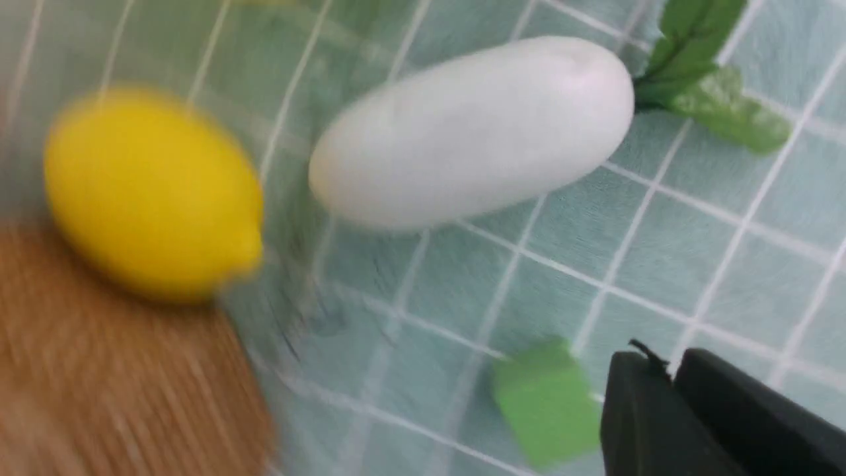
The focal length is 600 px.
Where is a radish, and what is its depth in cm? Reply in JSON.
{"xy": [468, 137], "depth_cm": 21.3}
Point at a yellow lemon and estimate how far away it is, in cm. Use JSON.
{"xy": [154, 190], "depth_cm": 22.4}
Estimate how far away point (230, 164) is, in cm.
24.3
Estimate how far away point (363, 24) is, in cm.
26.5
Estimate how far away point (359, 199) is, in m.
0.225
